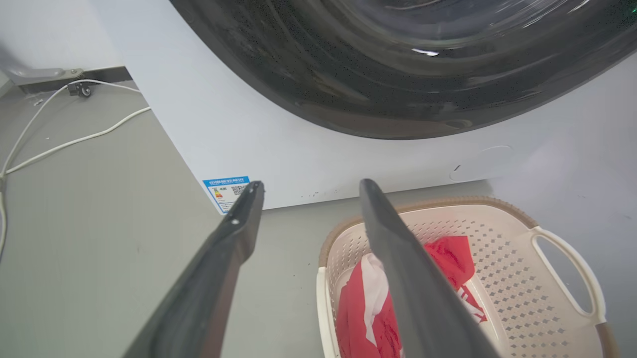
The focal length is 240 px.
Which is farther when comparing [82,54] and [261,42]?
[82,54]

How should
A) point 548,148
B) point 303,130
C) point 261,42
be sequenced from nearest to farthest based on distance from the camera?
point 261,42 → point 303,130 → point 548,148

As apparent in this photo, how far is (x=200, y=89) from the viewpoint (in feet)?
0.82

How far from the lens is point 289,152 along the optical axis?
1.156 ft

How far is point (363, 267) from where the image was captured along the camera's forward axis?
14.16 inches

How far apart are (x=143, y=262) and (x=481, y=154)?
65.6 cm

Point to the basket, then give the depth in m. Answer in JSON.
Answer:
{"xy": [502, 233], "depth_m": 0.348}

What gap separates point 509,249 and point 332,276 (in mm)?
258

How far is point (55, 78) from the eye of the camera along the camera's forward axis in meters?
0.76

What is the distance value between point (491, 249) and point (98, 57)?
1.18 meters

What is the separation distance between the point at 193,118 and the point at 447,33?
0.29 metres

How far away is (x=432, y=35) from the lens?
0.820 ft

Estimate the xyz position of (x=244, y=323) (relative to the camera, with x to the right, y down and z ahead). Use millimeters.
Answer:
(-119, 247, 386)

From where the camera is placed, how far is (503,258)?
0.35 m

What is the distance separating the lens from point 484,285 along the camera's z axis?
1.260ft

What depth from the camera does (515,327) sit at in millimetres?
334

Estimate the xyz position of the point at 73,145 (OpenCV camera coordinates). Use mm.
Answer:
(-678, -69, 645)

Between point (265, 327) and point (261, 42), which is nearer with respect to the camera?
point (261, 42)
